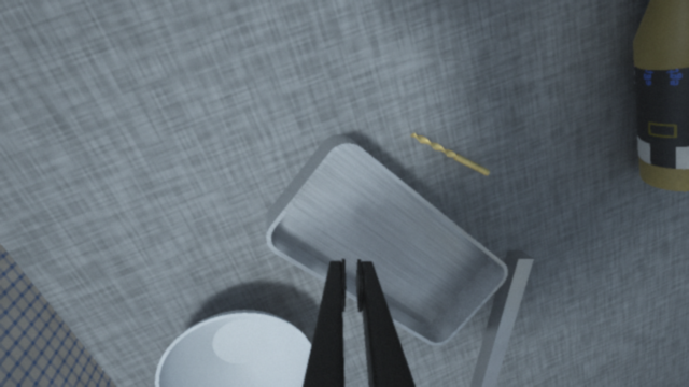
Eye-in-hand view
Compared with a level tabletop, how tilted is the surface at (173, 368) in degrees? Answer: 53 deg
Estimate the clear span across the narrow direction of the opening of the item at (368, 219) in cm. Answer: 6 centimeters
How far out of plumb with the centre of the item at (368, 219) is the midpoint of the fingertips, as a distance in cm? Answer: 4 centimeters
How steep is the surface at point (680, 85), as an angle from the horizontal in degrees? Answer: 57 deg
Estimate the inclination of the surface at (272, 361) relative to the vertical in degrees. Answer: 48 deg
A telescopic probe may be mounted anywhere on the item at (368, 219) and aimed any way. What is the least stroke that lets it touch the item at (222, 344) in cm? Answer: 3 centimeters
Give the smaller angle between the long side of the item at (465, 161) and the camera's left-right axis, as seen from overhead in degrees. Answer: 27 deg
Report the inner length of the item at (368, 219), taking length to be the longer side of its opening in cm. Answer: 13 centimeters
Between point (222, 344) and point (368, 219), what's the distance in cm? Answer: 11 centimeters
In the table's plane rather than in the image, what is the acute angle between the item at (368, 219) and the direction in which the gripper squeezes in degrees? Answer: 38 deg
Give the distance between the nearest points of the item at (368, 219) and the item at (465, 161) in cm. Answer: 2 centimeters
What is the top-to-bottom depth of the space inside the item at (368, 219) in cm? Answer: 2 centimeters
